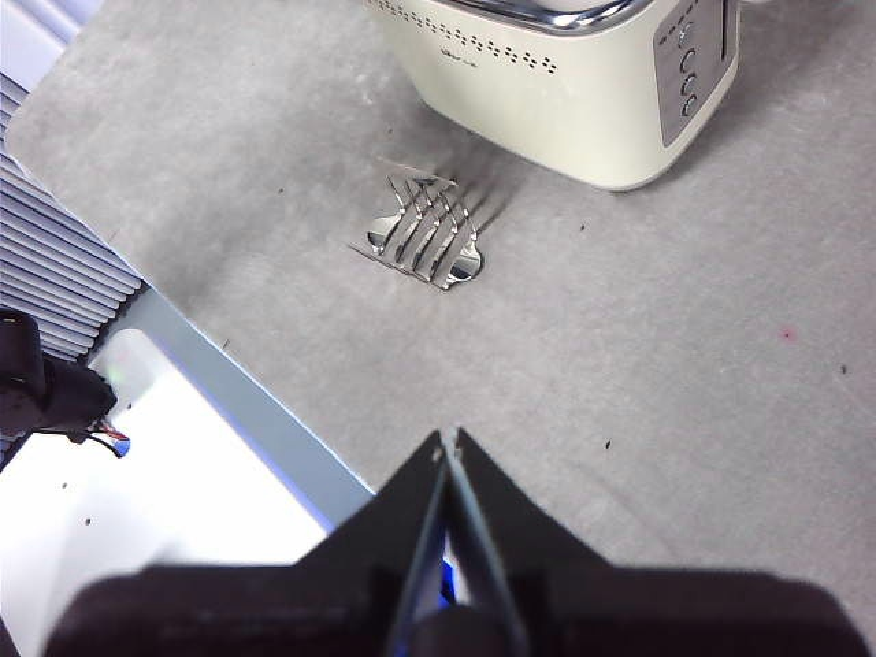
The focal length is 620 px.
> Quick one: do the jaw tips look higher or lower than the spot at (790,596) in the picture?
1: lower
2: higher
2
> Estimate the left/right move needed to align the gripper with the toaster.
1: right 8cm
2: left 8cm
1
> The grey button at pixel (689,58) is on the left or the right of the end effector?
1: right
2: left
1
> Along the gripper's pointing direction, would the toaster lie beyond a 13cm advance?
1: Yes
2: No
1
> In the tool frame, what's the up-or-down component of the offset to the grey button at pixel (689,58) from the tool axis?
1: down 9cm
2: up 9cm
2
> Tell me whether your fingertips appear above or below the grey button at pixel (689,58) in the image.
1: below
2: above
1
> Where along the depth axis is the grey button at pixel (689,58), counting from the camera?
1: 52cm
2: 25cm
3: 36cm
3
